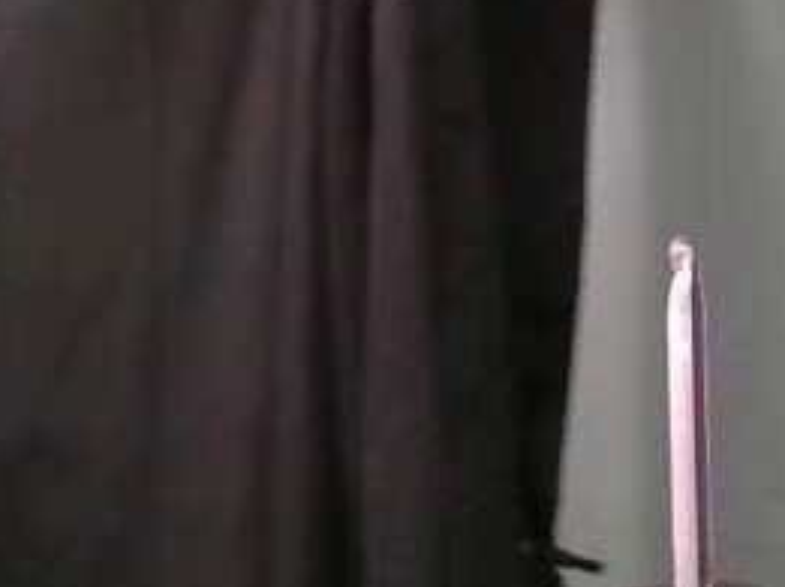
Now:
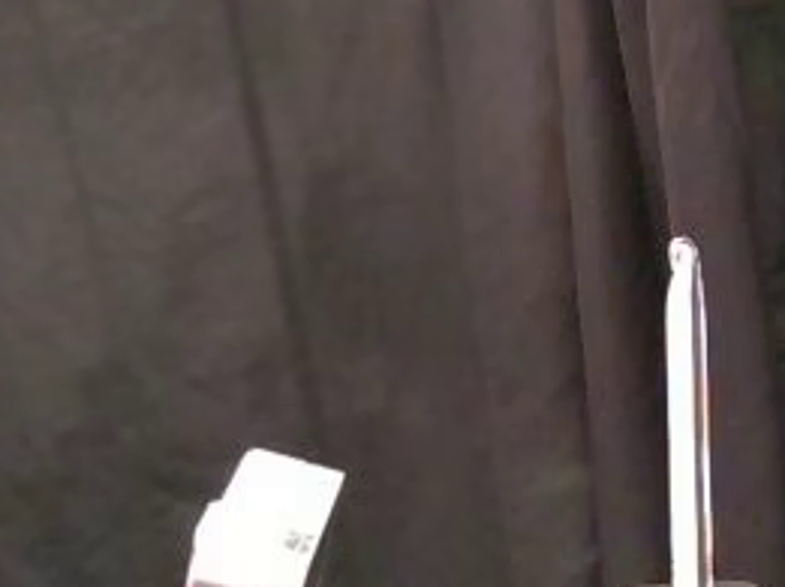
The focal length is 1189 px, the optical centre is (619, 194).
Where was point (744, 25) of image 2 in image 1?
[454, 405]
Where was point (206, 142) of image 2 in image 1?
out of view
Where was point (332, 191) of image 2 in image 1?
[20, 512]
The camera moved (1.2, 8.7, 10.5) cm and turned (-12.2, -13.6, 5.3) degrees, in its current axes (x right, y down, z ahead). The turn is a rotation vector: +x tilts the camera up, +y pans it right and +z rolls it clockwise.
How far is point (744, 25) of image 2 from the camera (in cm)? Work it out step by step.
Match in image 1: (454, 405)
Lens distortion: small
Corrected for the turn = (454, 405) rotated by (12.2, 13.6, -5.3) degrees = (747, 150)
Parallax in y = 150 − 25 = 125 px
Pixels from centre = 150 − 194 = -44 px
Depth = (focal length × move down − pixels from centre × move ahead) ÷ parallax = (1189 × 8.7 − (-44) × 10.5) ÷ 125 = (10344.3 − (-462)) ÷ 125 = 10806.3 ÷ 125 = 86.5 cm
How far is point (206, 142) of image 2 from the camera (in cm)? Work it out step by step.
Match in image 1: out of view, so can't triangulate
Estimated depth ≈ 113.2 cm
